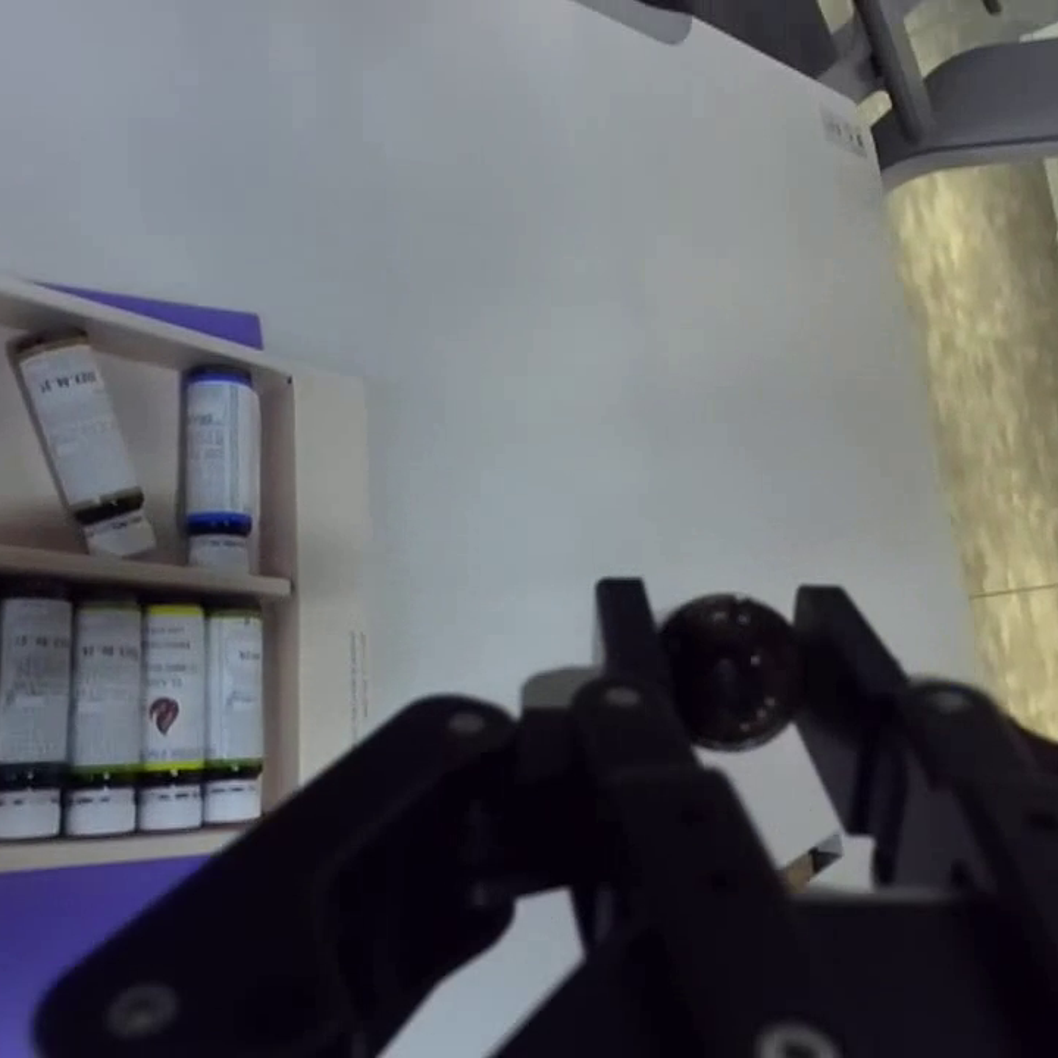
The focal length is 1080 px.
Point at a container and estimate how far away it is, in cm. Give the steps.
Pixel: (53, 357)
Edges: (46, 336), (123, 556)
Span in pixels = sqrt((123 - 46)^2 + (556 - 336)^2) = 233 px
Real span ≈ 7.7 cm
Distance from the camera = focal length * real span / span in pixels = 1080 * 7.7 / 233 = 35.7 cm
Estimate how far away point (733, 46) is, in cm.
84.9
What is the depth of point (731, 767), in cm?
67.1
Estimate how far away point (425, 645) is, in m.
0.494
